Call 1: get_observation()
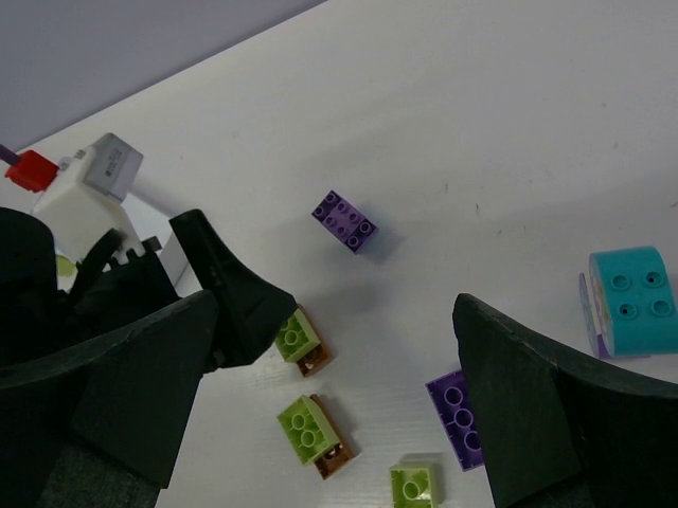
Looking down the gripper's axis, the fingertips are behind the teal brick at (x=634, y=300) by 4.5 centimetres.
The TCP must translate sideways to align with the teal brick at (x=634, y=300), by 16.4 centimetres to the right.
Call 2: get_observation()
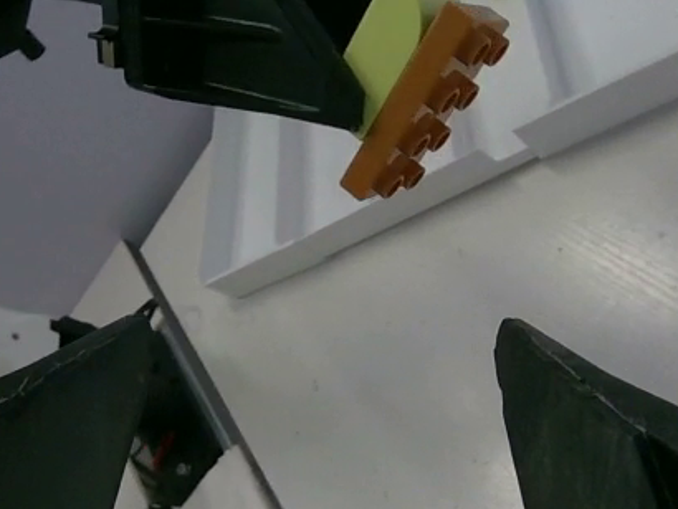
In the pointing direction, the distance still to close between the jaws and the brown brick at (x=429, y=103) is 6.3 centimetres.
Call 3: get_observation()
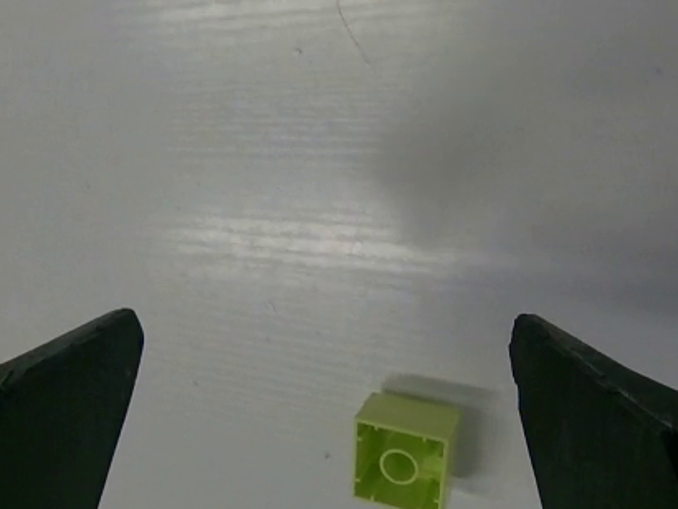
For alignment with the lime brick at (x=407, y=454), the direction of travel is right.
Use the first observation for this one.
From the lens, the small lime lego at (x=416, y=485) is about 31.6 centimetres away.
